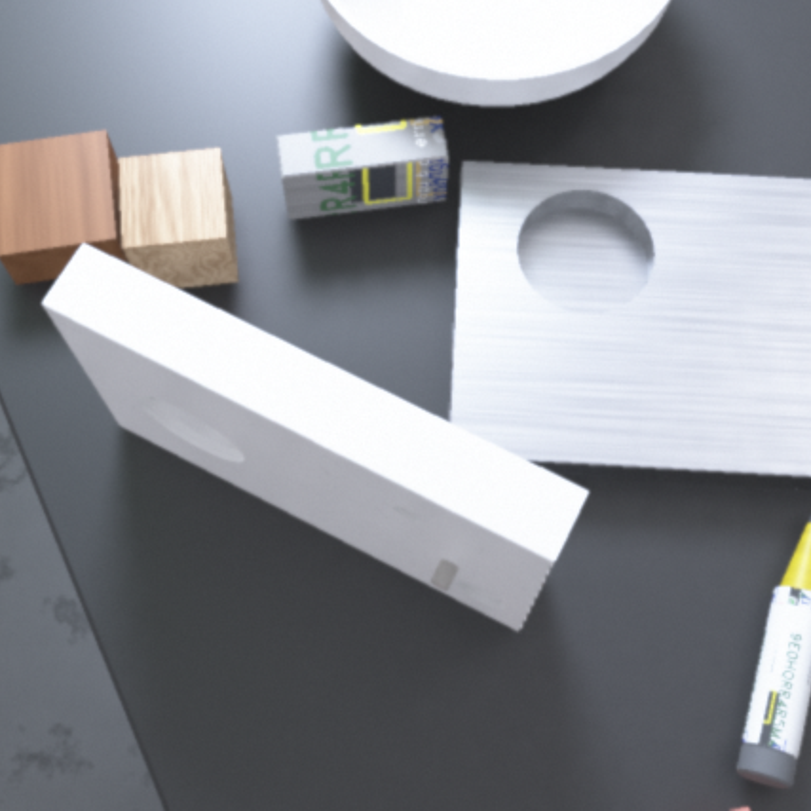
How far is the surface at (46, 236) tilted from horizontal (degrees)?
1°
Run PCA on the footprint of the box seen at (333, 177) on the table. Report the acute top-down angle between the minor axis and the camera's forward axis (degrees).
8°
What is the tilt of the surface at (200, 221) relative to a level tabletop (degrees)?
0°
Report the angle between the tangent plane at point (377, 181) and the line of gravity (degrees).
0°
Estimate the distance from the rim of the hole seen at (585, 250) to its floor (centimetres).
1.5 cm
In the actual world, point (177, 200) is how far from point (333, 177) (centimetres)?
6.0 cm
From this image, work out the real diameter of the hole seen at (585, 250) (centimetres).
5.4 cm
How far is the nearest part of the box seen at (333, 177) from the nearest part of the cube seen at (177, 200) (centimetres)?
2.2 cm
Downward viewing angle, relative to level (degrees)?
70°
